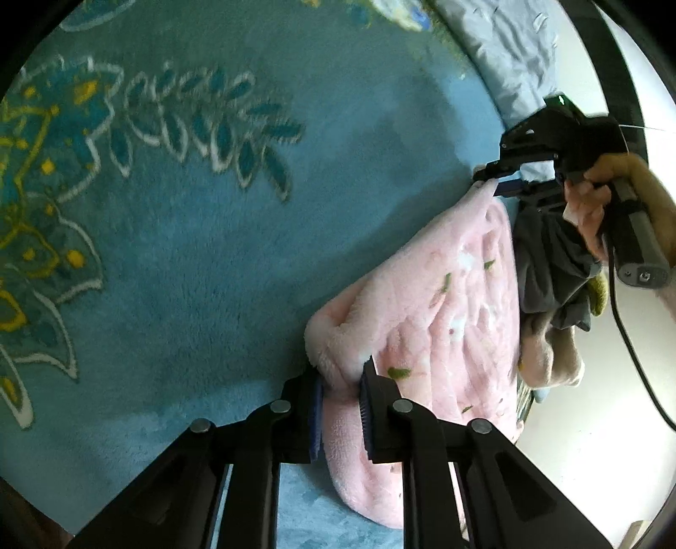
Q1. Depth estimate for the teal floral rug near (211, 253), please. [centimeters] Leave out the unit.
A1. 9.5

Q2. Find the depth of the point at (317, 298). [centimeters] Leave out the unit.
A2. 13.0

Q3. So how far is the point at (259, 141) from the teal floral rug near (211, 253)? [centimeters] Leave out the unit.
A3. 5.6

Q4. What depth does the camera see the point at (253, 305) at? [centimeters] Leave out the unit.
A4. 10.9

